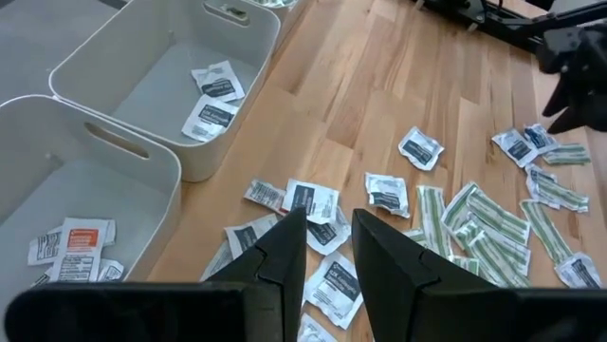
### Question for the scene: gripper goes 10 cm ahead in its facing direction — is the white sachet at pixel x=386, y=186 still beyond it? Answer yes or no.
yes

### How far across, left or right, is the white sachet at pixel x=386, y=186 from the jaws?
8.2 cm right to line up with the white sachet at pixel x=386, y=186.

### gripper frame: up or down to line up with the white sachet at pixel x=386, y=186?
In the gripper's frame, the vertical direction toward the white sachet at pixel x=386, y=186 is down.

